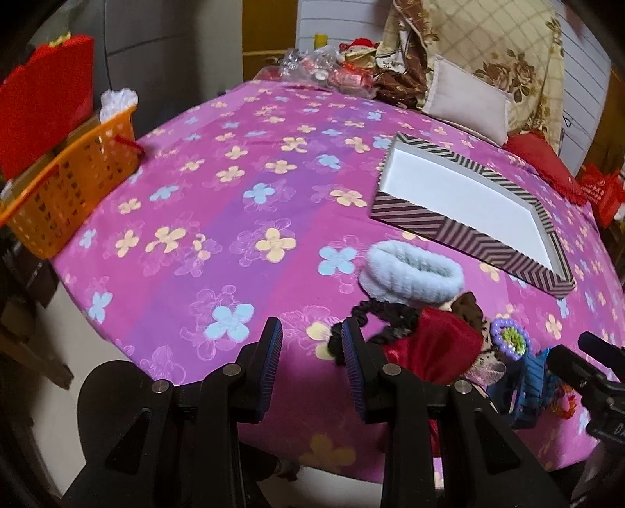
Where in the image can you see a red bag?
(35, 113)

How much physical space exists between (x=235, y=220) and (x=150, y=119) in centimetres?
112.1

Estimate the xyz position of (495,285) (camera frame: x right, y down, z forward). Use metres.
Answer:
(0.212, 0.027, 0.219)

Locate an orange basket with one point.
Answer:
(66,192)

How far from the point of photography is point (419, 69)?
69.3 centimetres

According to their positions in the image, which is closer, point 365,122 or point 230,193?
point 230,193

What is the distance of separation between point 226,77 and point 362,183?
4.945 feet

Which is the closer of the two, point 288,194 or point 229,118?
point 288,194

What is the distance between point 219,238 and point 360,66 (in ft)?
3.37

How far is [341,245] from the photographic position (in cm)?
23.9

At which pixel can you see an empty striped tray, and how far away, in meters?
(461, 235), 0.227 meters

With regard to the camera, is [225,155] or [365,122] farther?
[365,122]

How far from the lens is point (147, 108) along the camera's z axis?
2.524ft

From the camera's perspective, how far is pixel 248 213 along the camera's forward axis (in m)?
0.26

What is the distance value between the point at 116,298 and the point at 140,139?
47.6 cm

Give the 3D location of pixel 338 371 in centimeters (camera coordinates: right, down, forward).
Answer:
(1.9, 8.0, 16.4)

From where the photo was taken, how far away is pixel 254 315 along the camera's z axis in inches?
7.40

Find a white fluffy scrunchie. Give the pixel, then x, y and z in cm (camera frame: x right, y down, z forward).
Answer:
[414, 274], at (7.5, 0.9, 16.7)

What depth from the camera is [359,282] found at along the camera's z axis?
21.4cm

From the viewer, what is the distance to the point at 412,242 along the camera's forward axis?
0.819 ft

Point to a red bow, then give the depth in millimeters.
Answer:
(434, 348), 127 millimeters

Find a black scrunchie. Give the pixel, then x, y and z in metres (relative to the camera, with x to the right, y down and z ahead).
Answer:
(375,317), at (0.051, 0.045, 0.189)

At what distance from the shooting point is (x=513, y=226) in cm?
29.1
